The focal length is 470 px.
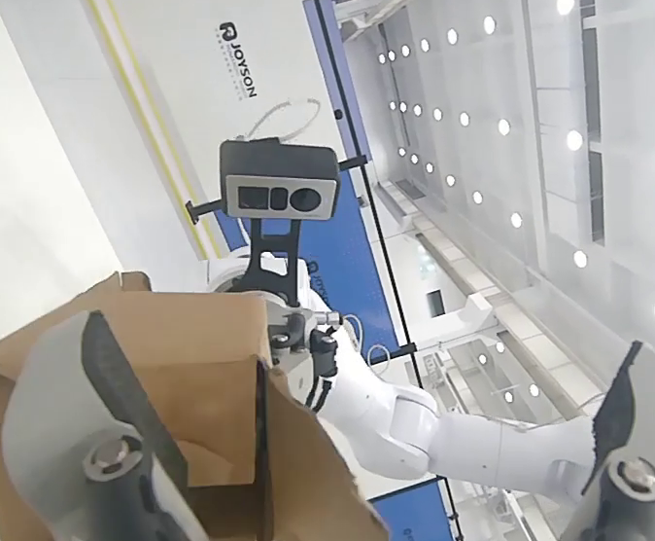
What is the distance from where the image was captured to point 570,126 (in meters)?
4.965

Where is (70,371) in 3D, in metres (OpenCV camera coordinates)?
(-0.045, 0.018, 0.084)

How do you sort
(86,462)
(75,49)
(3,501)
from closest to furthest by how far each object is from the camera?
(86,462)
(3,501)
(75,49)

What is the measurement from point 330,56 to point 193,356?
2.939 metres

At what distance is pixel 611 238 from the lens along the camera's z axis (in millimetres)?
4722

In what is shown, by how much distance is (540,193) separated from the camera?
18.734 feet

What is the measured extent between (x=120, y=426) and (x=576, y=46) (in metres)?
5.655

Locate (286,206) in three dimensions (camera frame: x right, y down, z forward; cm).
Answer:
(-2.4, -3.7, 28.3)

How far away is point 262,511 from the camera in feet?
0.518

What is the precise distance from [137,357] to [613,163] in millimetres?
5335

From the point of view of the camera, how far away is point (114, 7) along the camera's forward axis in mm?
2693

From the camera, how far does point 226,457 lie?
0.487 ft

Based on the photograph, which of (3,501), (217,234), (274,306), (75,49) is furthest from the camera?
(217,234)

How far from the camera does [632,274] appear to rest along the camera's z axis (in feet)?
15.072

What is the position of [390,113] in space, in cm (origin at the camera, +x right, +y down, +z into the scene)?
(99.3, -246.1, 752.5)

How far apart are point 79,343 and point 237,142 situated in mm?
205

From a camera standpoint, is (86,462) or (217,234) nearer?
(86,462)

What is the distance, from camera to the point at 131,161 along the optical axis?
8.154 ft

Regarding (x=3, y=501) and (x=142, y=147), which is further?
(x=142, y=147)

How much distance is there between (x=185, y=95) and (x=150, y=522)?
301.5 cm

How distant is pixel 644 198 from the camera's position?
4197 millimetres

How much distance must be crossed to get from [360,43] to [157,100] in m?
5.219

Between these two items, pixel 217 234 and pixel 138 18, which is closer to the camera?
pixel 138 18
